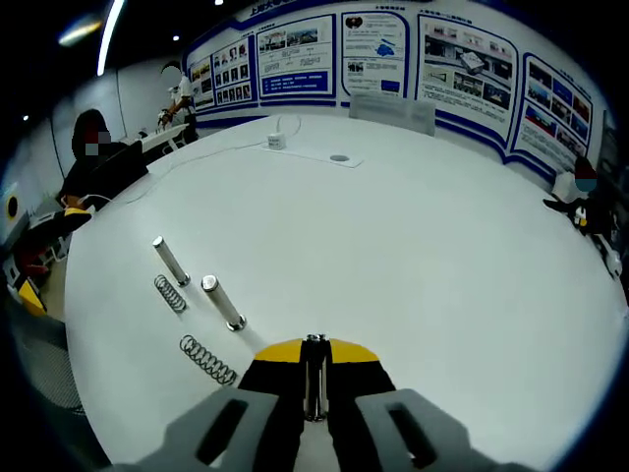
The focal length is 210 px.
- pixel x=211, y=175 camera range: 0.38 m
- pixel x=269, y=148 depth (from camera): 0.47 m
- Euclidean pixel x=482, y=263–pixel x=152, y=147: 2.55 m
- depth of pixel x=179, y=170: 0.43 m
